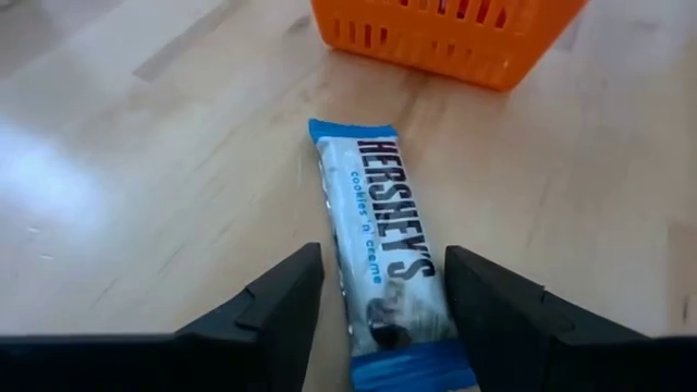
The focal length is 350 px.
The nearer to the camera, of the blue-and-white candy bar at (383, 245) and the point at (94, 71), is the blue-and-white candy bar at (383, 245).
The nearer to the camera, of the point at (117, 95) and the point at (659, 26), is the point at (117, 95).
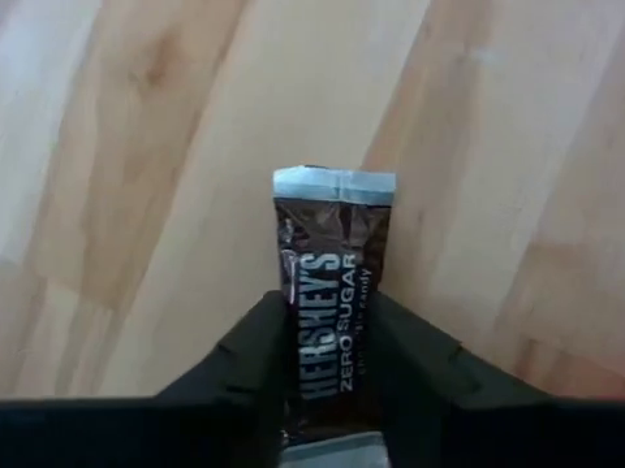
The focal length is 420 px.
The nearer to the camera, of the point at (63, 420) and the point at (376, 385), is the point at (63, 420).
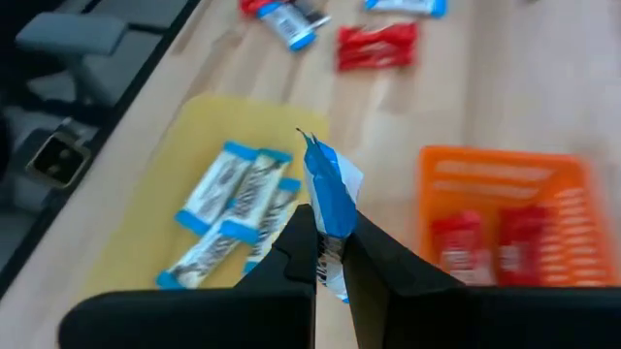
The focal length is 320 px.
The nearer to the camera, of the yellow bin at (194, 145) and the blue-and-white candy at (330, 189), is the blue-and-white candy.
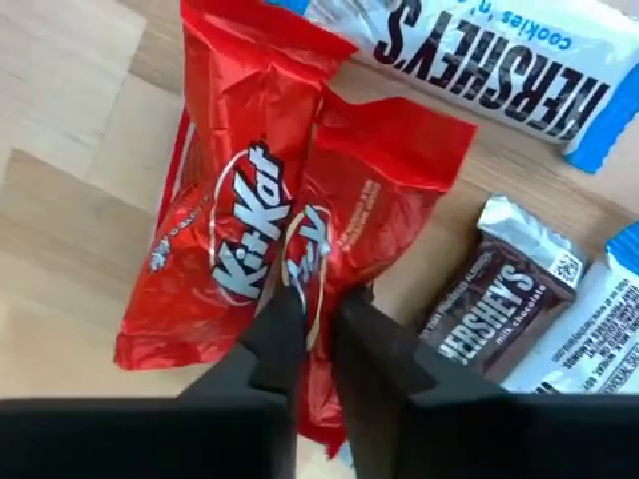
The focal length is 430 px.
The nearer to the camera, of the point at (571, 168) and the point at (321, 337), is the point at (321, 337).
